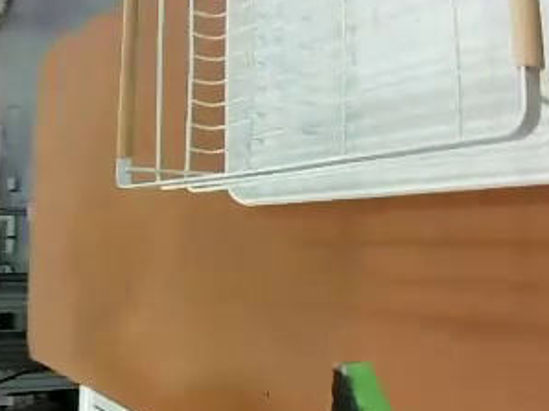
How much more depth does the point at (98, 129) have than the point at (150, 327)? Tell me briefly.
The point at (98, 129) is farther by 17.9cm.
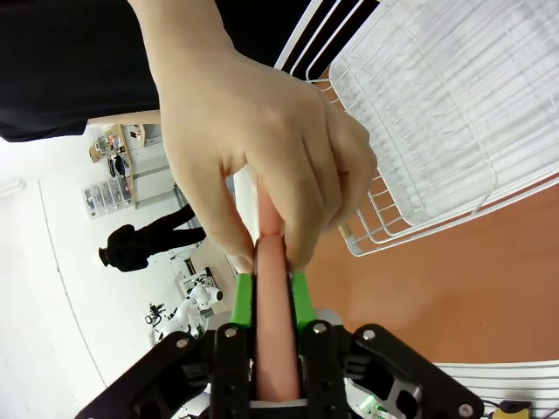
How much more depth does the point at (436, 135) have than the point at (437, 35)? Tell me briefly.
The point at (436, 135) is farther by 6.4cm.
